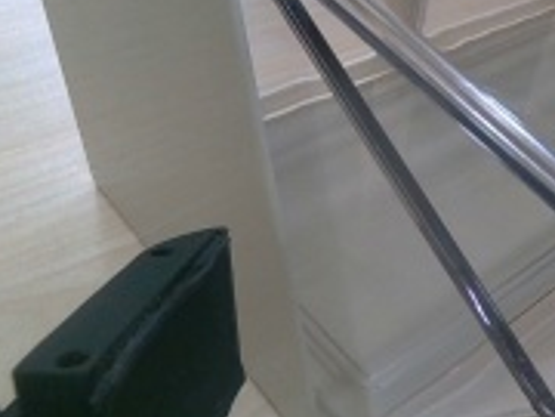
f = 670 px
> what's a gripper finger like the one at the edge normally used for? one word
grasping
> What's the depth of the spot at x=235, y=205 in this frame in centimetres? Round it. Don't use digits.
fourteen centimetres
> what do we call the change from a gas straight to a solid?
deposition
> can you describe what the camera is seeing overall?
a dark gripper finger pokes in at the lower left, in front of a pale upright panel. to the right there are two shiny rods running diagonally across a clear, see-through surface. a light wood-look surface shows on the left.
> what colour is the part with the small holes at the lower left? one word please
black
> For this image, is the cream side wall @ x=155, y=84 less than 26 centimetres away from the camera?
yes
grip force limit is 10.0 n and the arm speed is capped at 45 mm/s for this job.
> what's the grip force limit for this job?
the grip force limit is 10.0 n.
